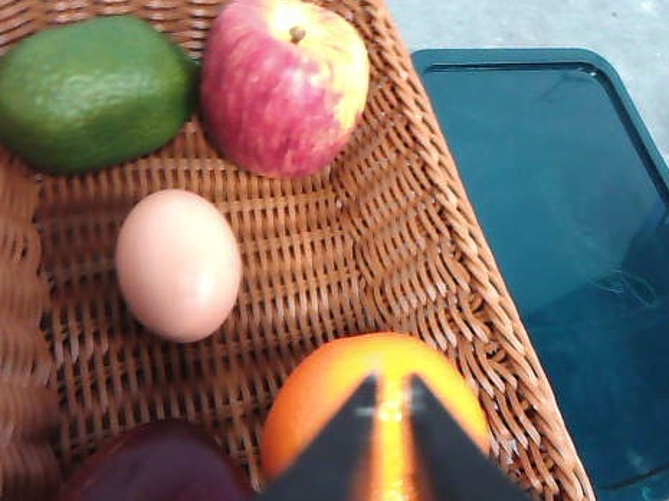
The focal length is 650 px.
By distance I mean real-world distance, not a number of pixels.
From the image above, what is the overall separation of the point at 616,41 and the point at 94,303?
39.9 cm

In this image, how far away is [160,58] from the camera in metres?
0.268

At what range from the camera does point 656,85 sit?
0.451m

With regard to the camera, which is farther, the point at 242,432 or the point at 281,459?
the point at 242,432

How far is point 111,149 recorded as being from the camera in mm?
269

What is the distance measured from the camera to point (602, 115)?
414mm

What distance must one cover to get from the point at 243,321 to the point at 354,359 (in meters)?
0.071

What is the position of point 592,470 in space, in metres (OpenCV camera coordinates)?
(0.119, 0.102, 0.295)

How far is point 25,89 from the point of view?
246 millimetres

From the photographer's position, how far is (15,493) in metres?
0.208

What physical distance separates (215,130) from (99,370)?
0.107 meters

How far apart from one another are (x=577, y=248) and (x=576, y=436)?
107 mm

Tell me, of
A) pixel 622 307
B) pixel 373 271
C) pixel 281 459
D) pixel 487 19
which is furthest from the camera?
pixel 487 19

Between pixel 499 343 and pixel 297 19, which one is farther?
pixel 297 19

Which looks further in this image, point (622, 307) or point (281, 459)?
point (622, 307)

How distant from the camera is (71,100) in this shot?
0.249 meters

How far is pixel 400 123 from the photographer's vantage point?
292 millimetres

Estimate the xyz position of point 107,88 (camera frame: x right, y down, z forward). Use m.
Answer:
(-0.084, -0.061, 0.254)

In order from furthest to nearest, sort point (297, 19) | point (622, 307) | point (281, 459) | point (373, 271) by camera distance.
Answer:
point (622, 307)
point (373, 271)
point (297, 19)
point (281, 459)

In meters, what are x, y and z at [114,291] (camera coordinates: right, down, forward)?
(-0.086, 0.016, 0.270)

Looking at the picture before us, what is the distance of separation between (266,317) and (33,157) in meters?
0.108

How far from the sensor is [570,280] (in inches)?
13.55

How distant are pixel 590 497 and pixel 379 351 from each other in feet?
0.297
